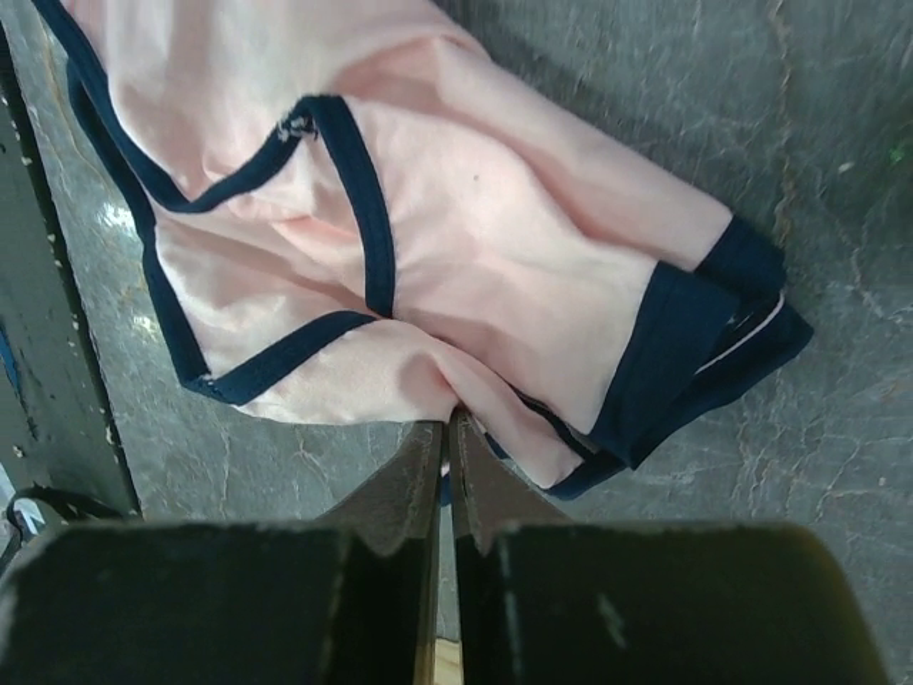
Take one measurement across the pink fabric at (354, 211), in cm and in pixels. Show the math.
Actual size ≈ 21.9 cm
Edge pixels: (89, 139), (810, 335)
Size in pixels = √((810 - 89)² + (335 - 139)²) = 747 px
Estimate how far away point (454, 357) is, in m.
0.14
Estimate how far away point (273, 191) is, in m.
0.15
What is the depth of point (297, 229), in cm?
16.0
